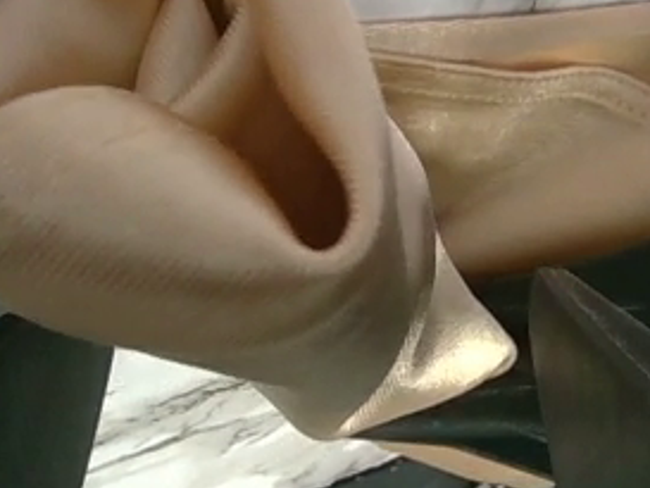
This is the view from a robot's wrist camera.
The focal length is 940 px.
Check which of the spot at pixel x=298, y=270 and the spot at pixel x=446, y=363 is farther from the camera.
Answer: The spot at pixel x=446, y=363.
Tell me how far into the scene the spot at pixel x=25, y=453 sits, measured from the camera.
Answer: 11.6 cm.
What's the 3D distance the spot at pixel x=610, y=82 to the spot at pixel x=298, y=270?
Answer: 11.2 cm.
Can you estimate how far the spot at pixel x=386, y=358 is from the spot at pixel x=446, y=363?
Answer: 4.2 cm.
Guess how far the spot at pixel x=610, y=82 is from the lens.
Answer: 17.5 cm.
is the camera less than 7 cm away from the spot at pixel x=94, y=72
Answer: No.
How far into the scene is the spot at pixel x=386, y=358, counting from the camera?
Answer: 11.9 cm.
